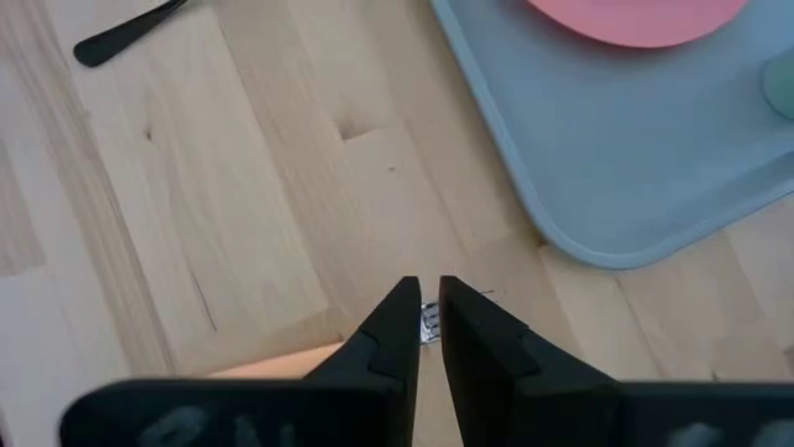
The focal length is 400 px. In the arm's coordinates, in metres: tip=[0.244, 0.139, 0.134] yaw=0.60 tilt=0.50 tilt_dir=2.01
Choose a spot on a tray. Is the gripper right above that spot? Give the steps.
Tray: pixel (643, 138)
Going straight down, the gripper lands at: (394, 285)
Gap right in the picture ~ 0.185 m
Gap up in the picture ~ 0.107 m
Picture right, in the arm's axes = (cos(yaw), sin(yaw)) = (cos(0.60), sin(0.60)) = (0.825, 0.565)
Picture up, in the arm's axes = (-sin(yaw), cos(yaw)) = (-0.565, 0.825)
Move = gap right * picture right + gap up * picture up = 0.185 * (0.825, 0.565) + 0.107 * (-0.565, 0.825) = (0.092, 0.193) m
New position = tip + move = (0.244, 0.139) + (0.092, 0.193) = (0.336, 0.332) m
Length of the move = sqrt(0.092**2 + 0.193**2) = 0.214 m
Lined up (within 0.02 m)? 0.214 >= 0.02, so no
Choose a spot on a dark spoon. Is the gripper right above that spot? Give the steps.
Dark spoon: pixel (101, 47)
Going straight down, the gripper lands at: (394, 285)
Gap right in the picture ~ -0.186 m
Gap up in the picture ~ 0.148 m
Picture right, in the arm's axes = (cos(yaw), sin(yaw)) = (cos(0.60), sin(0.60)) = (0.825, 0.565)
Picture up, in the arm's axes = (-sin(yaw), cos(yaw)) = (-0.565, 0.825)
Move = gap right * picture right + gap up * picture up = -0.186 * (0.825, 0.565) + 0.148 * (-0.565, 0.825) = (-0.237, 0.017) m
New position = tip + move = (0.244, 0.139) + (-0.237, 0.017) = (0.007, 0.156) m
Length of the move = sqrt((-0.237)**2 + 0.017**2) = 0.238 m
Lined up (within 0.02 m)? 0.238 >= 0.02, so no
